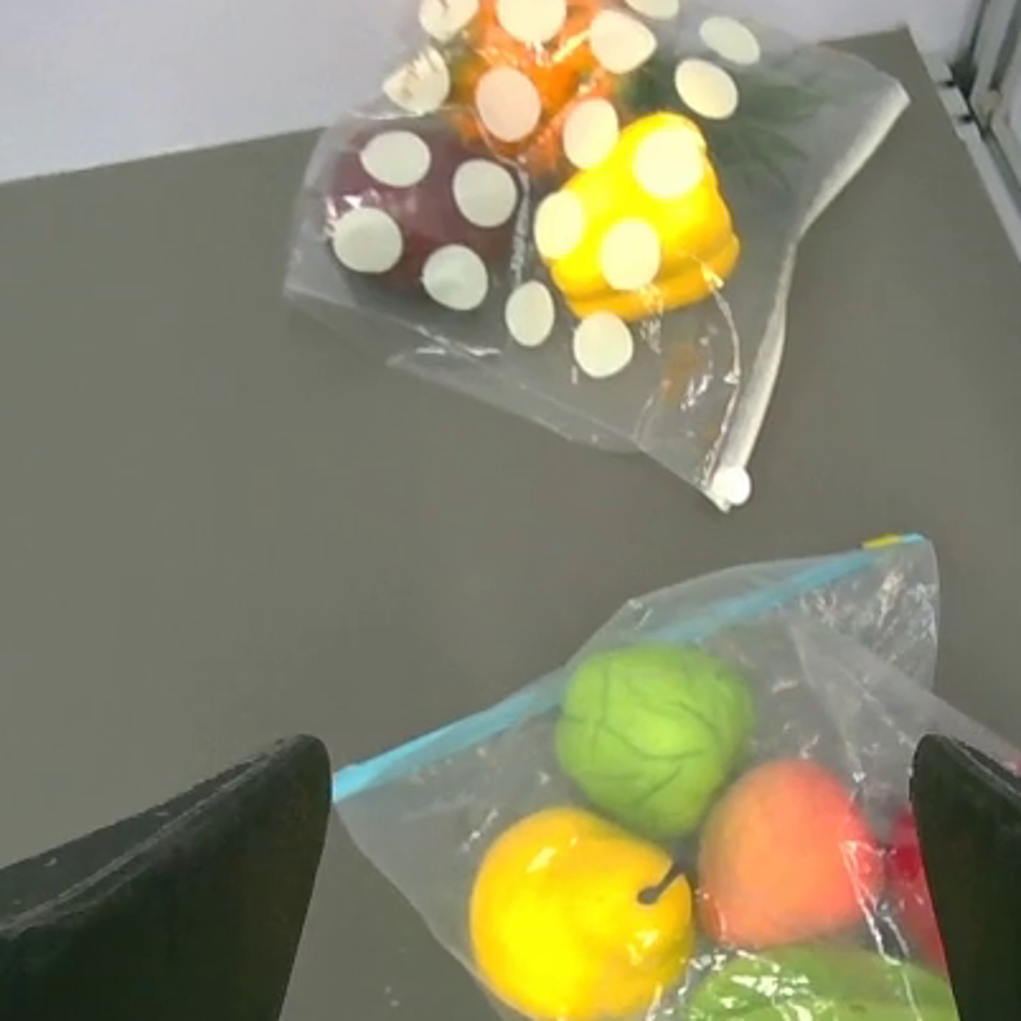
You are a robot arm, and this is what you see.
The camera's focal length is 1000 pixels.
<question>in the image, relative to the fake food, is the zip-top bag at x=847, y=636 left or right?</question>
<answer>right</answer>
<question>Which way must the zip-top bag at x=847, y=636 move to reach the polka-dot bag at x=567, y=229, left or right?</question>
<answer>left</answer>
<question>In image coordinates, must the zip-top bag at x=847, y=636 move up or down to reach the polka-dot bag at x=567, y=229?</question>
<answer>up</answer>
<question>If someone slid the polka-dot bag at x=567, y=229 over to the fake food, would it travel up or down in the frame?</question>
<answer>down</answer>
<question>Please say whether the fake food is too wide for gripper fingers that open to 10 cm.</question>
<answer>no</answer>
